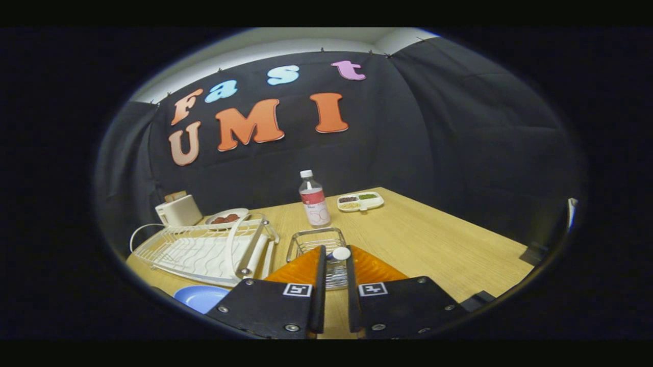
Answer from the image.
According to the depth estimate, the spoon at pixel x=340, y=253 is 12 centimetres from the camera.
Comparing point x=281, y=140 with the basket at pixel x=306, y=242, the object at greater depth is point x=281, y=140.
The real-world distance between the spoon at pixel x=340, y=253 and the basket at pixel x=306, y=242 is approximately 28 centimetres.
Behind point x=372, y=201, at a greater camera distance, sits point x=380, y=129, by 20 centimetres.
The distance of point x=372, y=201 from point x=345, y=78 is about 72 centimetres.
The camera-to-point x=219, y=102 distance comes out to 61 centimetres.
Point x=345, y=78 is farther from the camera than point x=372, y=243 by 35 centimetres.
